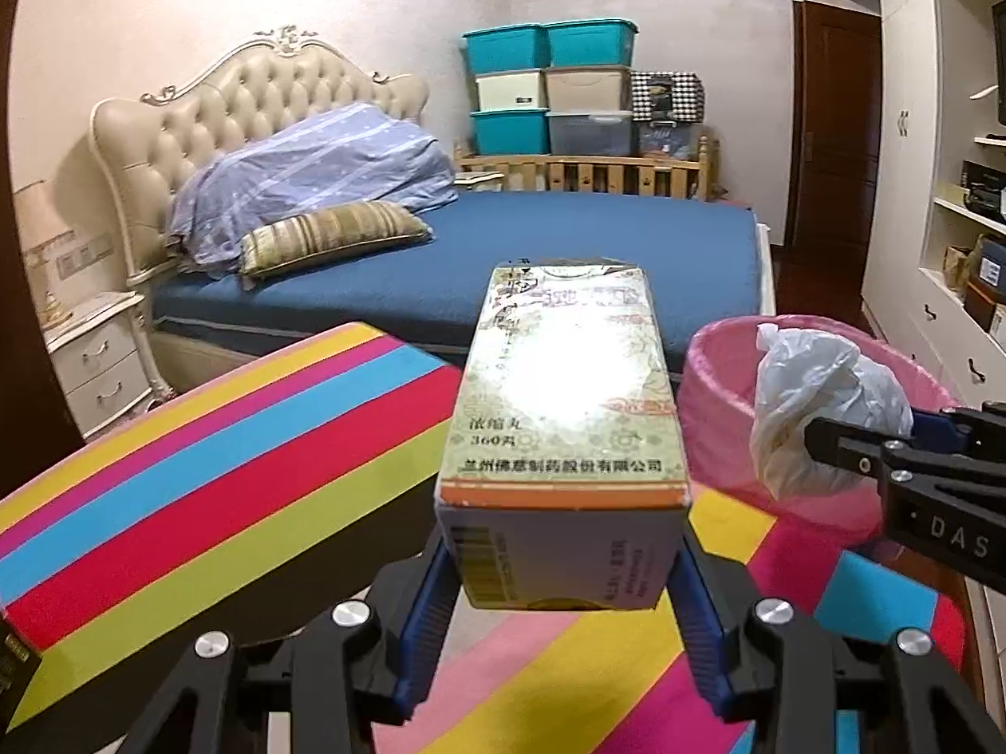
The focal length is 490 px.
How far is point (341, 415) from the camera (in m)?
0.331
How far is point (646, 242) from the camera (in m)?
1.303
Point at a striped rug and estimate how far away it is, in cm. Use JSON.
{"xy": [566, 752], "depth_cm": 14.4}
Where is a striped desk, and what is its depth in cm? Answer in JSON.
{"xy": [191, 456], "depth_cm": 28.2}
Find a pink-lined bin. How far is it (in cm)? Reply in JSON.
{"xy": [717, 392], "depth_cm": 31.7}
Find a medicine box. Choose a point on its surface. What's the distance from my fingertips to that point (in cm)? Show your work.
Where the fingertips would meet: pixel (563, 525), depth: about 13.1 cm
Medicine box: pixel (566, 424), depth: about 10.0 cm
Ahead = object depth - fingertip depth = 10.0 - 13.1 = -3.1 cm
Right of the fingertips: about 0.0 cm
Down from the fingertips: about -2.9 cm
Straight-line distance = sqrt(ahead^2 + right^2 + down^2) = sqrt((-3.1)^2 + 0.0^2 + (-2.9)^2) = 4.2 cm
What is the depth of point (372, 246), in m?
1.247
